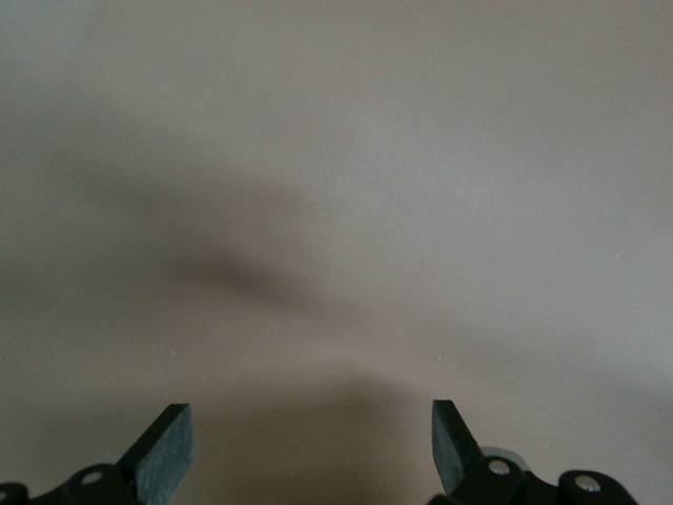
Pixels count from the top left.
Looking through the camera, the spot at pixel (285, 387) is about 32 cm away.
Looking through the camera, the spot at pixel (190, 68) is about 26 cm away.
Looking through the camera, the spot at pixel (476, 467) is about 11 cm away.
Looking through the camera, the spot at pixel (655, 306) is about 33 cm away.
